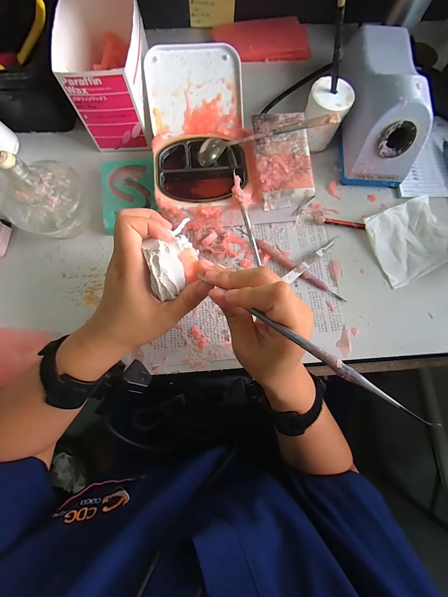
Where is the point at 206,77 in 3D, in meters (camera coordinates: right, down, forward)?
(-0.024, -0.301, 0.326)

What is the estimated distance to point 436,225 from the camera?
0.335 metres

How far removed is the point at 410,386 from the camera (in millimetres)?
779

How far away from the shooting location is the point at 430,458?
789mm

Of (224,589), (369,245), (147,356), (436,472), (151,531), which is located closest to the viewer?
(224,589)

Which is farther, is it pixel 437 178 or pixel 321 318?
pixel 437 178

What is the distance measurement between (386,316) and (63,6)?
1.896 ft

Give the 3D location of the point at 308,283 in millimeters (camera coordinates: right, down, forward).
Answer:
(115, -20, 325)

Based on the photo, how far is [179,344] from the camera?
0.301m

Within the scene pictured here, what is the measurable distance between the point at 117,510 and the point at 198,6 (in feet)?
2.401

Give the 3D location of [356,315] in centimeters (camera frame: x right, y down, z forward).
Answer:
(17.4, 2.3, 31.4)

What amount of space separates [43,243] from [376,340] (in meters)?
0.461

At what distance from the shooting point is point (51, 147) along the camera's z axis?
0.377 meters

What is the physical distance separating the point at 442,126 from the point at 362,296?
32.8 cm

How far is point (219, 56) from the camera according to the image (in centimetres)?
32.0

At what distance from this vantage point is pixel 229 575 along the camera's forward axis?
0.180 m

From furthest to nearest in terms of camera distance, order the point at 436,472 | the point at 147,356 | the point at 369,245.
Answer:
the point at 436,472 > the point at 369,245 > the point at 147,356

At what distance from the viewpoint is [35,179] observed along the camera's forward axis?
10.50 inches

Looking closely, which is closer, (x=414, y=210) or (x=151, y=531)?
(x=151, y=531)

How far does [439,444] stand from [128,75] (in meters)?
1.144

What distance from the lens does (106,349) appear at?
0.212 meters

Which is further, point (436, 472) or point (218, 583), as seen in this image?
point (436, 472)

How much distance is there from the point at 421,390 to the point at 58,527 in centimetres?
94.3
